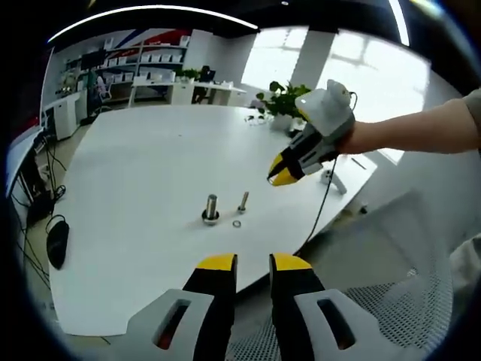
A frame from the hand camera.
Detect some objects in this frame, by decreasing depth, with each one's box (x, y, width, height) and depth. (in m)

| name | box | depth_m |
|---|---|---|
| green potted plant | [183, 68, 17, 15] | 2.751 |
| white desk | [129, 77, 118, 31] | 2.500 |
| green potted plant | [256, 81, 55, 49] | 0.969 |
| white desk | [50, 105, 326, 230] | 0.335 |
| large metal bolt | [201, 194, 18, 32] | 0.309 |

